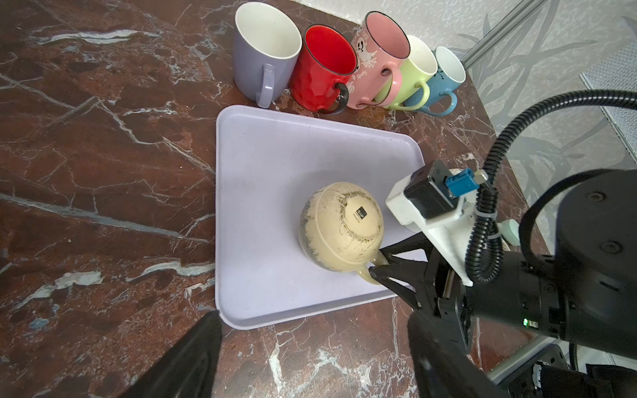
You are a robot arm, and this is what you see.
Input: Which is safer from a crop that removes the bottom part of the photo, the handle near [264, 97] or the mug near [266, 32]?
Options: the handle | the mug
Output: the mug
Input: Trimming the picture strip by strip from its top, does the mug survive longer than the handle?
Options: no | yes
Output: no
